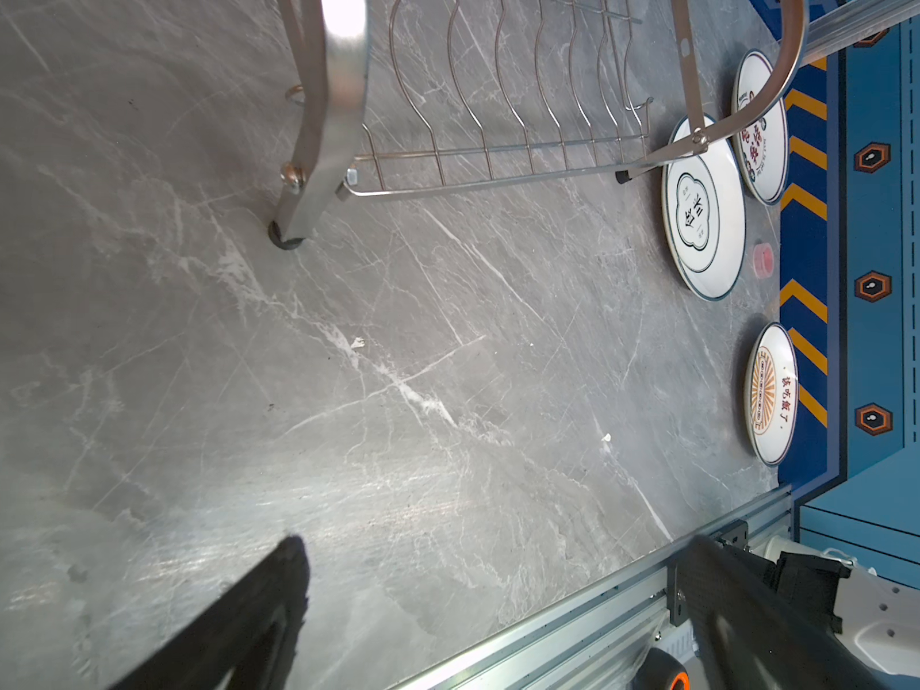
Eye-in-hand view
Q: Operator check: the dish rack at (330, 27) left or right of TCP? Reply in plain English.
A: Left.
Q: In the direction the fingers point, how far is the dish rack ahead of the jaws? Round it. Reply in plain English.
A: 2 in ahead.
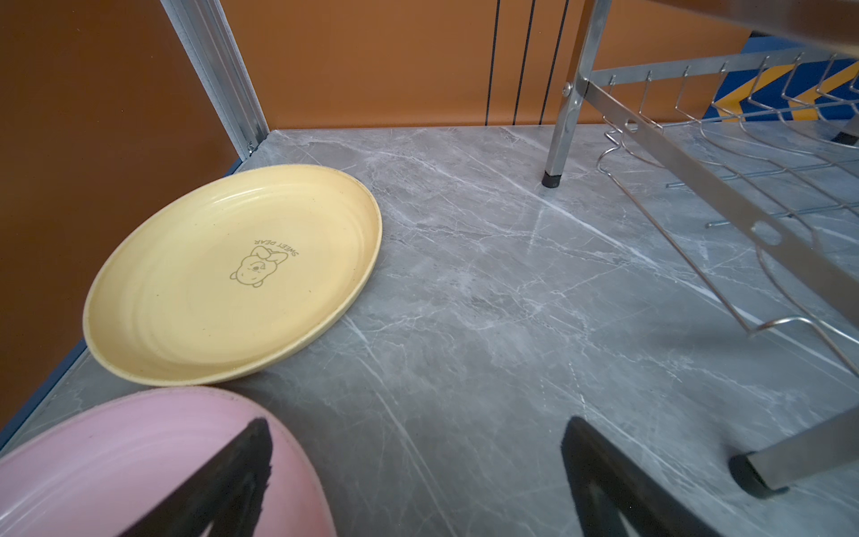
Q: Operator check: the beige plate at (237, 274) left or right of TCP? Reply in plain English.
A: Left.
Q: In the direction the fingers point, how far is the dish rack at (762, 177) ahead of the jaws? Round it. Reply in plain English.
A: 9 in ahead.
